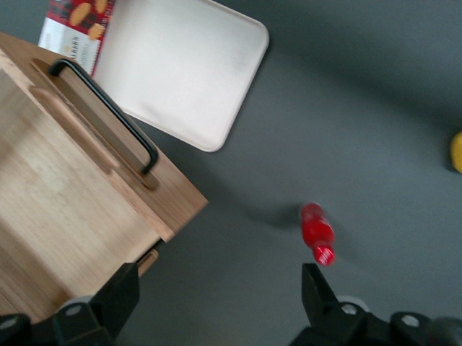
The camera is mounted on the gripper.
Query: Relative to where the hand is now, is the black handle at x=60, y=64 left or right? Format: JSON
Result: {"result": "left"}
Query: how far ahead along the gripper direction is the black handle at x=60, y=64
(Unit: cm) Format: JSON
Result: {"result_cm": 17.8}
